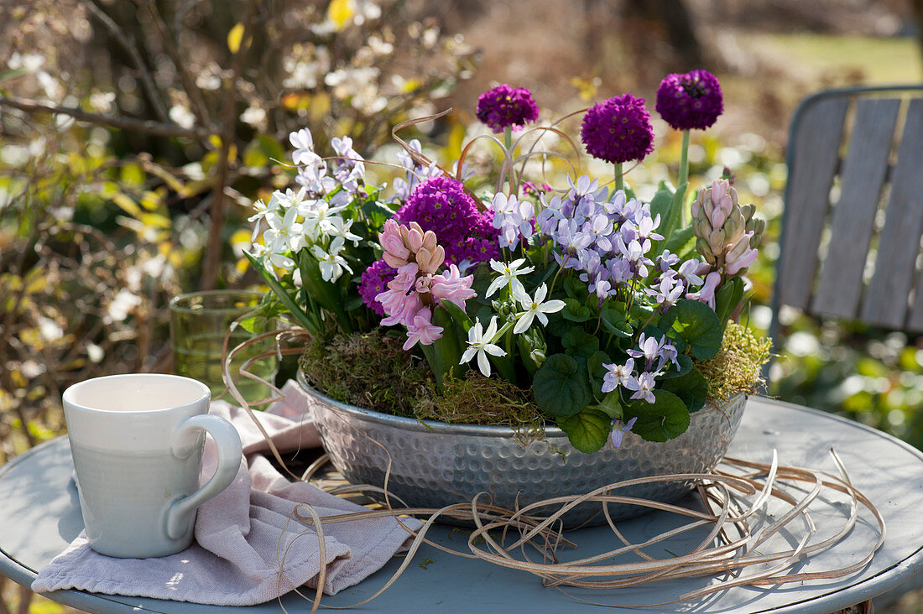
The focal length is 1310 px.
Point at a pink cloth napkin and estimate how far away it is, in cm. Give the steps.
Location: (245, 532)
Edges: (34, 590), (416, 521)
Apparent size = √((416 − 34)² + (590 − 521)²) = 388 px
True size ≈ 21.2 cm
Depth = focal length × true size / apparent size = 1310 × 21.2 / 388 = 71.6 cm
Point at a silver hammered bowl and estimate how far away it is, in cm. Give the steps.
Location: (508, 461)
Edges: (324, 447), (711, 465)
Apparent size = √((711 − 324)² + (465 − 447)²) = 387 px
True size ≈ 21.9 cm
Depth = focal length × true size / apparent size = 1310 × 21.9 / 387 = 74.1 cm
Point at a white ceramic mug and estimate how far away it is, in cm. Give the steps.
Location: (144, 460)
Edges: (144, 373), (144, 556)
Apparent size = 556 − 373 = 183 px
True size ≈ 9.8 cm
Depth = focal length × true size / apparent size = 1310 × 9.8 / 183 = 70.2 cm
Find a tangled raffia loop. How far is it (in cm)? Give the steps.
Location: (598, 569)
Edges: (294, 510), (879, 538)
Apparent size = √((879 − 294)² + (538 − 510)²) = 586 px
True size ≈ 33.2 cm
Depth = focal length × true size / apparent size = 1310 × 33.2 / 586 = 74.2 cm
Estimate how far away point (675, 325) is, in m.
0.725
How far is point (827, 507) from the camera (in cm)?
80.4
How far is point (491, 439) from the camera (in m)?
0.713
